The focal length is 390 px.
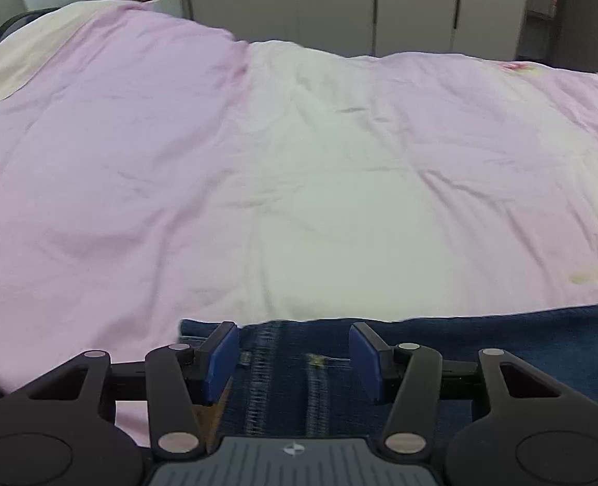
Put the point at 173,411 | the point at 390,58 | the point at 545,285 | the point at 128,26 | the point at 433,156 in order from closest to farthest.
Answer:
the point at 173,411 < the point at 545,285 < the point at 433,156 < the point at 128,26 < the point at 390,58

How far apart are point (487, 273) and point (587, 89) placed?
0.68 meters

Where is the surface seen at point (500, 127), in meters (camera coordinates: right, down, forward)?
(0.331, -0.189, 0.551)

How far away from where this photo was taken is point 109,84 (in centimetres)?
48.9

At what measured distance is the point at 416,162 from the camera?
0.49 metres

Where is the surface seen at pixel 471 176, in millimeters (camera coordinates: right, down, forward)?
(231, -89, 472)

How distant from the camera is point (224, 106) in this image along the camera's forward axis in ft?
1.79

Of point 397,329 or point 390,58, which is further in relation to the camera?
point 390,58

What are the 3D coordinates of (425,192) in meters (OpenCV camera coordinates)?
(0.155, -0.062, 0.452)

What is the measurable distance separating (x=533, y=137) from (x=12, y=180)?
0.74 meters

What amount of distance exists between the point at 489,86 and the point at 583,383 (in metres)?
0.59

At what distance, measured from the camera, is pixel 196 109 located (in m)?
0.51

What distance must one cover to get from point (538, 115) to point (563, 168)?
6.32 inches

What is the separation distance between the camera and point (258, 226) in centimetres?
40.2

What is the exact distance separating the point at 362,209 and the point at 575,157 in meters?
0.41

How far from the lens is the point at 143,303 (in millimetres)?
322

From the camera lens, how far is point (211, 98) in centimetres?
54.9

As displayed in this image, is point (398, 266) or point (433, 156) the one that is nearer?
point (398, 266)

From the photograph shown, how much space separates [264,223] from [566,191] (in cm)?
42.9

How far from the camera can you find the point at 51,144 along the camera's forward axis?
0.38m

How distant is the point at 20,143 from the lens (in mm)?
364

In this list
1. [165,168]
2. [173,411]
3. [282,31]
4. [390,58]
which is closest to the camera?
[173,411]

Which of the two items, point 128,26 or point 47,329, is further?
point 128,26
